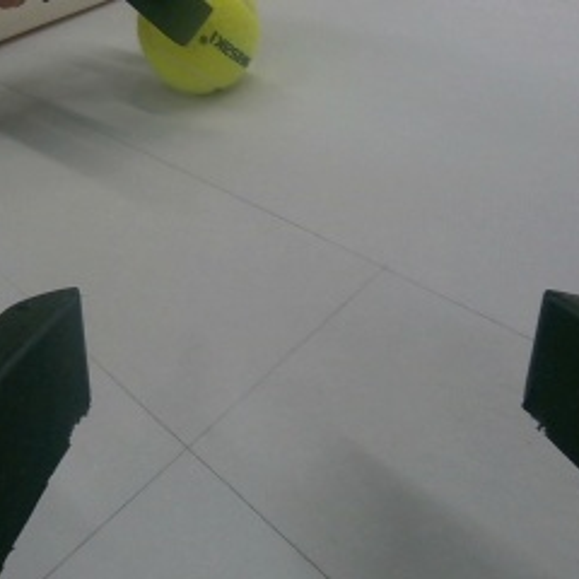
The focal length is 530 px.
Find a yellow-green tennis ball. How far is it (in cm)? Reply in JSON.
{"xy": [203, 66], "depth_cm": 27.5}
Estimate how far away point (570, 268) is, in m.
0.18
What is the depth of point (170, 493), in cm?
13.6
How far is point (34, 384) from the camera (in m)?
0.07
